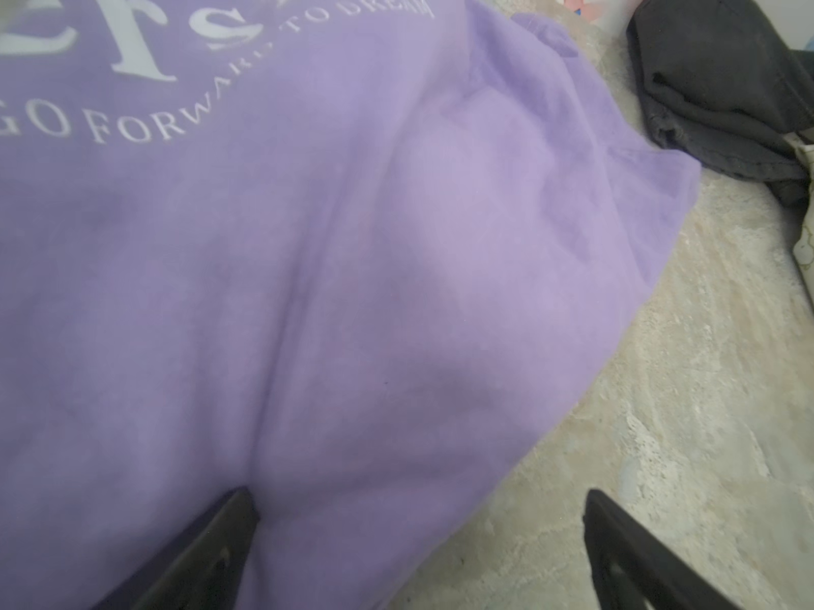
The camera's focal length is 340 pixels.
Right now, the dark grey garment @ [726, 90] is 0.362m from the gripper tips.
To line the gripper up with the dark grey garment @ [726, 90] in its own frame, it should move 0.244m right and 0.113m up.
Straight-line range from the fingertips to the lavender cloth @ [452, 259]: 0.069m.
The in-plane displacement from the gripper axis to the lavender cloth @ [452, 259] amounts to 0.013m right and 0.053m up.
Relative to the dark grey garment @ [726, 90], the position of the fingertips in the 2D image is lower.
